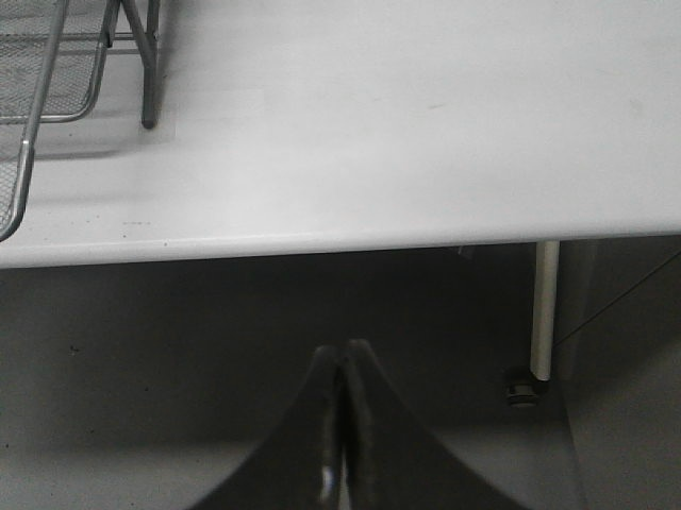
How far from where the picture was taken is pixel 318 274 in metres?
1.172

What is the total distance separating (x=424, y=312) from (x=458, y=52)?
28.77 inches

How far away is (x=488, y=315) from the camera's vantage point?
1.133m

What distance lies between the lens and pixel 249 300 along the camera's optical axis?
3.753 ft

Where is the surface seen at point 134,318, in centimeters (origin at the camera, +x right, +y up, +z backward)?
(-43.6, -16.3, -113.4)

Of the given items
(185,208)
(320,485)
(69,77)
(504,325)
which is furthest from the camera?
(504,325)

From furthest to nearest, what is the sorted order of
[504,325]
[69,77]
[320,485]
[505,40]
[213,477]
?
[504,325] > [213,477] > [505,40] > [69,77] > [320,485]

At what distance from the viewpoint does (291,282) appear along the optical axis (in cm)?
116.3

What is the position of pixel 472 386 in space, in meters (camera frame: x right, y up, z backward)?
(0.276, -0.292, -1.069)

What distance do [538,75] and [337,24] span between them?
0.628ft

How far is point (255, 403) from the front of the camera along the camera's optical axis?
1058mm

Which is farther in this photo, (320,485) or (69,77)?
(69,77)

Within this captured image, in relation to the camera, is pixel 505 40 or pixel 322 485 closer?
pixel 322 485

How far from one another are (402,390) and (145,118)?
2.614ft

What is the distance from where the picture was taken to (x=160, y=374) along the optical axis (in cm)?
108.5

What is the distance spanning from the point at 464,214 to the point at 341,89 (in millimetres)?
159

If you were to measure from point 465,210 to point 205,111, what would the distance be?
0.237 metres

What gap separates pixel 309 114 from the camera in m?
0.454

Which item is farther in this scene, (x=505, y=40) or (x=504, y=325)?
(x=504, y=325)

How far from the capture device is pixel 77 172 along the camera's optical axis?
0.428 metres

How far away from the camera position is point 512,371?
108.2cm

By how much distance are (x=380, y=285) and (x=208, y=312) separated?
0.380 meters

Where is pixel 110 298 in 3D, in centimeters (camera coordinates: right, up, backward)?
(-49.7, -12.1, -115.4)
